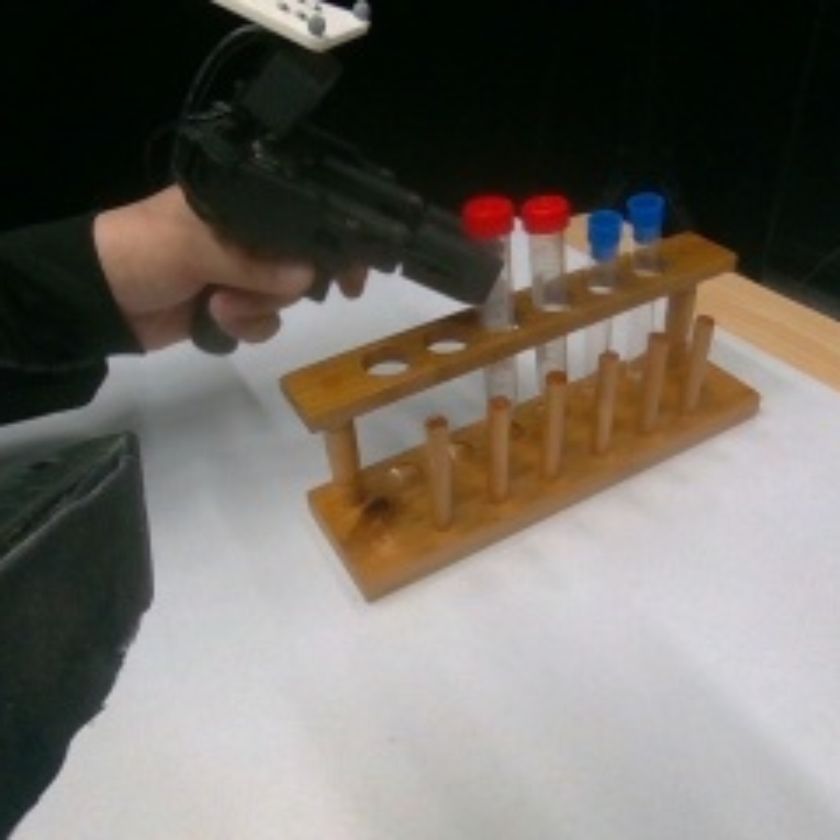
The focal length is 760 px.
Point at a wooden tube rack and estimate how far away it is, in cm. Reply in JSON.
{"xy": [614, 421], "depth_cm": 39.7}
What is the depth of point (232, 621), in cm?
33.1
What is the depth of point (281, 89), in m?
0.295
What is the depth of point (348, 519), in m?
0.356
